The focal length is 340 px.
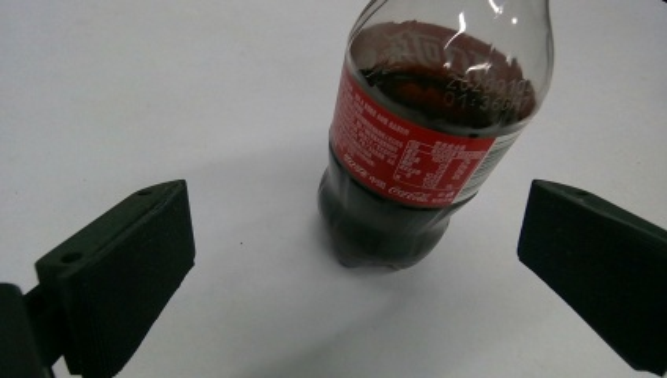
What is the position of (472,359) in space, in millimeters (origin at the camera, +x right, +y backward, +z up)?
(61, -148, -74)

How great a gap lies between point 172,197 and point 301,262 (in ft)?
0.29

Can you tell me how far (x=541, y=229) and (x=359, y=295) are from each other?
89 millimetres

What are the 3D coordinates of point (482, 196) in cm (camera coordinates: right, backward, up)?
(8.9, -20.5, -0.4)

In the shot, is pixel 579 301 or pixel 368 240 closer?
pixel 579 301

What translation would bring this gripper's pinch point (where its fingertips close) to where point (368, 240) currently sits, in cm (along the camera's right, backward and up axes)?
(0.5, -3.0, -1.4)

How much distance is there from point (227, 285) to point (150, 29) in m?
0.21

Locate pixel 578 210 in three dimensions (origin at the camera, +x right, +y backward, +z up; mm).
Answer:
(57, -79, -5)

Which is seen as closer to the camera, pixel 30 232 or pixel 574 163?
pixel 30 232

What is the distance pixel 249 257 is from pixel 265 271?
10 mm

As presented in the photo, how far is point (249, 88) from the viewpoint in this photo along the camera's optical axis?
22.9 centimetres

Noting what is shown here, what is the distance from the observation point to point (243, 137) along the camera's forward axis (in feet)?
0.66

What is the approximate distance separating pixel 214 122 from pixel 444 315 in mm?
166

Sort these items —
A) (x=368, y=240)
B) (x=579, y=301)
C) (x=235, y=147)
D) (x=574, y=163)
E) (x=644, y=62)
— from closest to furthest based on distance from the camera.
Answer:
(x=579, y=301)
(x=368, y=240)
(x=235, y=147)
(x=574, y=163)
(x=644, y=62)

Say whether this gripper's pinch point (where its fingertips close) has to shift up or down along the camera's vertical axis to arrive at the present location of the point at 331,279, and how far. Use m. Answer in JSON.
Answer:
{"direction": "down", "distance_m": 0.035}

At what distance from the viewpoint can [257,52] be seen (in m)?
0.26

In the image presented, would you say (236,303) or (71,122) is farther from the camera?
(71,122)

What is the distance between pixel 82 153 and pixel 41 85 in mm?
64

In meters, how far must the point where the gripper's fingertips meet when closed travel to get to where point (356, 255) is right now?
0.05

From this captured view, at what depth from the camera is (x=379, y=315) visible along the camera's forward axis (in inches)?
6.04

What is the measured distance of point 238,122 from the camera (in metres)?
0.21

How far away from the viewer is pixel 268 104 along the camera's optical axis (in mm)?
223

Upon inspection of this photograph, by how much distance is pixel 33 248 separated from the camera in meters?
0.14

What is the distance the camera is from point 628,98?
301 mm

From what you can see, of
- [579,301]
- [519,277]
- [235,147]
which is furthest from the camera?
[235,147]

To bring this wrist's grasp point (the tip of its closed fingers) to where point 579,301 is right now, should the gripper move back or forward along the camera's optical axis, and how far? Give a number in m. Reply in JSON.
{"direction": "back", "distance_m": 0.034}

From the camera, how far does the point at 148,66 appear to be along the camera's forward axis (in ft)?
0.74
